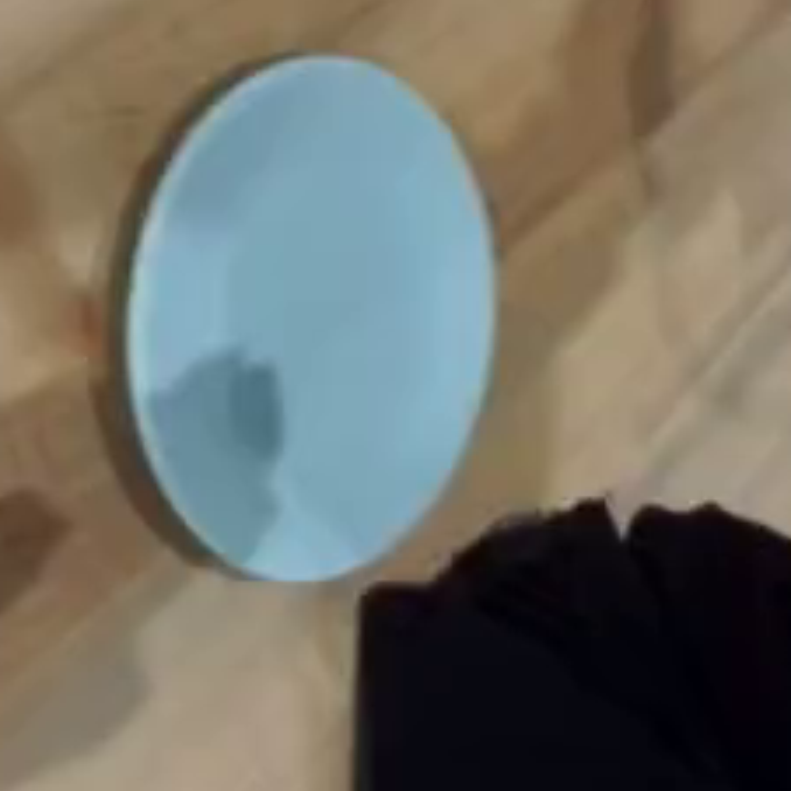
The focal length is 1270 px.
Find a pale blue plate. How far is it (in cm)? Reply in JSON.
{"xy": [313, 271], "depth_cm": 27.6}
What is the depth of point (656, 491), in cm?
41.6
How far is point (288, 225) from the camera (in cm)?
26.9
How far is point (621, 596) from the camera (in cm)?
16.9
